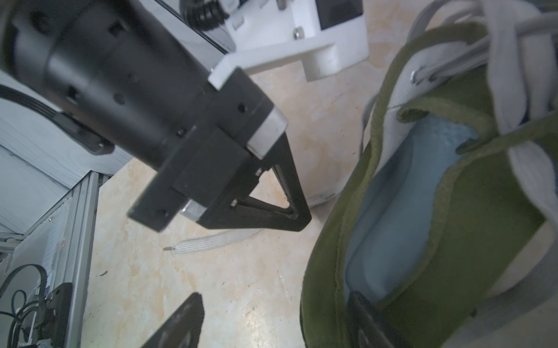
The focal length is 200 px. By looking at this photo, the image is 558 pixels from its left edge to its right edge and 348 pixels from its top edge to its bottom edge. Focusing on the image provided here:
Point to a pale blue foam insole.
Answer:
[401,217]

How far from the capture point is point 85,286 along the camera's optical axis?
30.1 centimetres

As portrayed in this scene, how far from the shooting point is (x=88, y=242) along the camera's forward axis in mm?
338

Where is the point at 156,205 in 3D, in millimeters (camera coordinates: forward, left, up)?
(76, 47, -8)

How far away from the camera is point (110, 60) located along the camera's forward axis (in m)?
0.07

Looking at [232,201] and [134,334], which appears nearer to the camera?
[232,201]

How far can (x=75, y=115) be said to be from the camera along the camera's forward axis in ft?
0.27

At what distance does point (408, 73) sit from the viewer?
0.09 meters

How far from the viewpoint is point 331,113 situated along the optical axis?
203mm

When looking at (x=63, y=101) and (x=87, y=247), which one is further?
(x=87, y=247)

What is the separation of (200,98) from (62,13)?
0.154ft

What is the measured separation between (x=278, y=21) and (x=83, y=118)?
94mm

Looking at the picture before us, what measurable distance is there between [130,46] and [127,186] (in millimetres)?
345

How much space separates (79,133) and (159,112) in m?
0.05

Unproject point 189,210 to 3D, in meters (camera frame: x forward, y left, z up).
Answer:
(0.087, 0.039, -0.011)

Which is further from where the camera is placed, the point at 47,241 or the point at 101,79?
the point at 47,241

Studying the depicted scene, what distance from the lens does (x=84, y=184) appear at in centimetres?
41.6

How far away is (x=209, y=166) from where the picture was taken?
80mm
